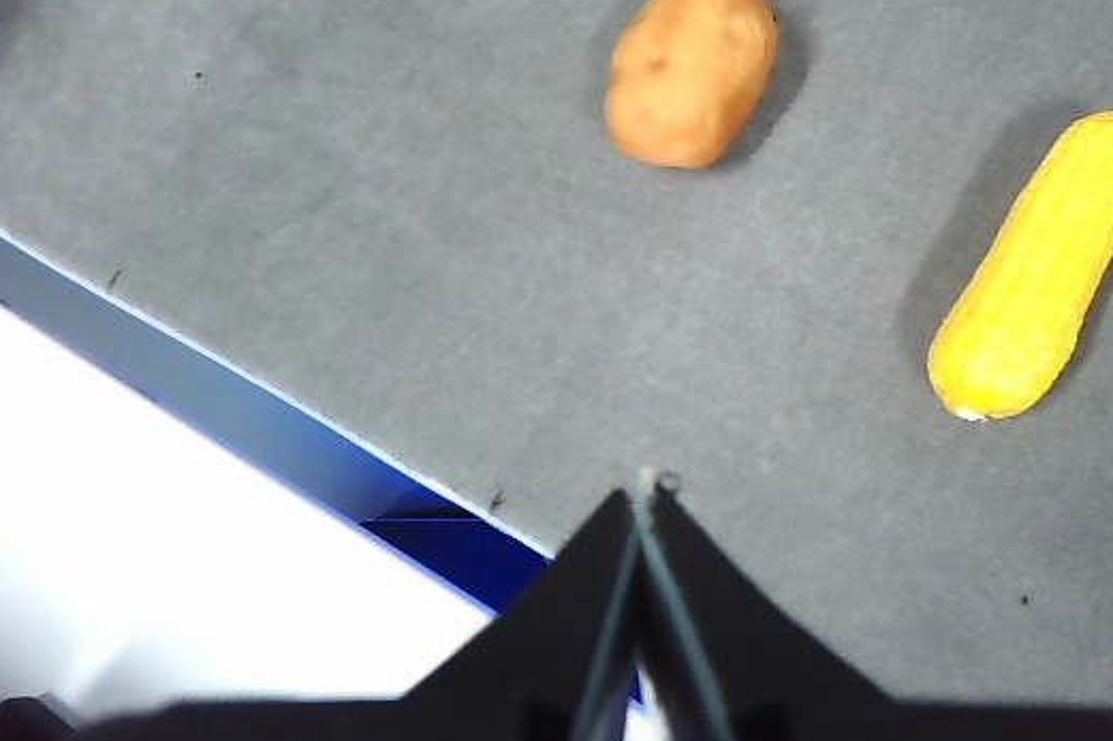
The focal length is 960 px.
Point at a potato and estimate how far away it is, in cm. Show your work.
Pixel: (695, 52)
Opposite edges: (621, 32), (757, 100)
Span in pixels = √((757 - 621)² + (100 - 32)²) = 152 px
True span ≈ 6.2 cm
Depth = focal length × true span / span in pixels = 960 × 6.2 / 152 = 39.2 cm
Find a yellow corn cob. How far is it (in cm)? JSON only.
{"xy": [1002, 344], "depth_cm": 34.3}
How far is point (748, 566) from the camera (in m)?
0.377
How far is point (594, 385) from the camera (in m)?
0.407
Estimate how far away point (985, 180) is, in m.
0.406
